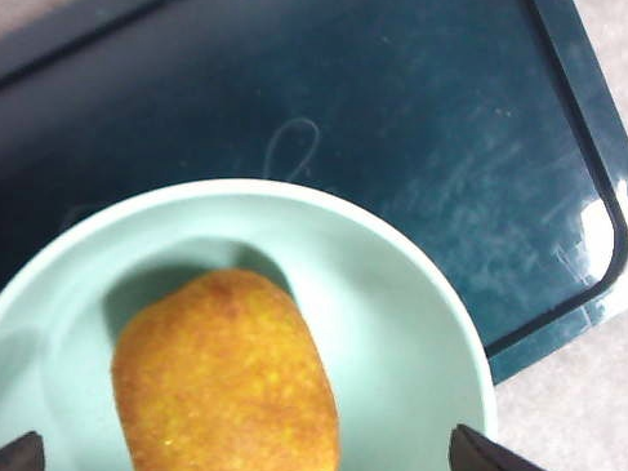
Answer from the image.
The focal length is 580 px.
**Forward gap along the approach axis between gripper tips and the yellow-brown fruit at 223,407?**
1.9 centimetres

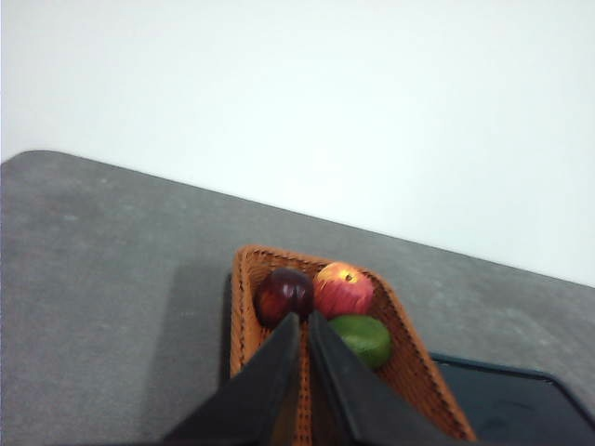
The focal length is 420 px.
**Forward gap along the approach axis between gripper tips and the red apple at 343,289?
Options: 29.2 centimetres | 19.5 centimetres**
29.2 centimetres

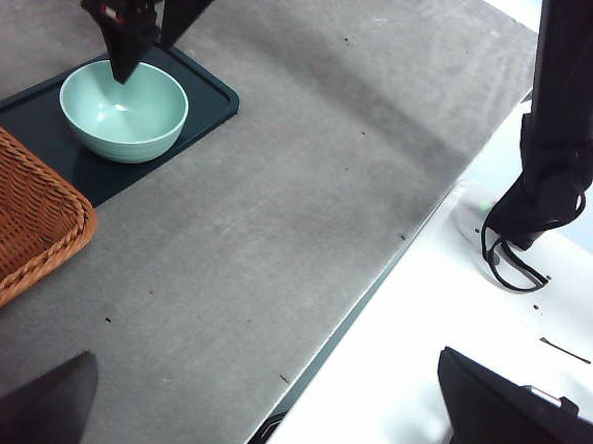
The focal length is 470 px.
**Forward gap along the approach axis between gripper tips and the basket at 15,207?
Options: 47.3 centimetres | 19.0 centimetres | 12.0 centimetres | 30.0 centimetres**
30.0 centimetres

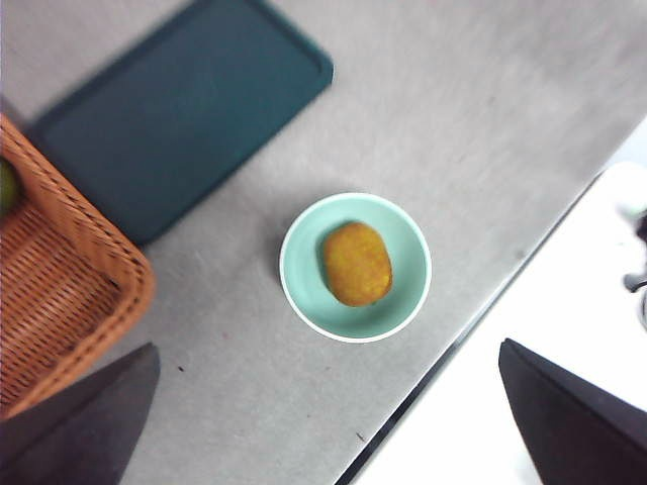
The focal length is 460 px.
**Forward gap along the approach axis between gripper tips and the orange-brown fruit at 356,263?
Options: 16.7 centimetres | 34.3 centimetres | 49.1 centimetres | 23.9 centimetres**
23.9 centimetres

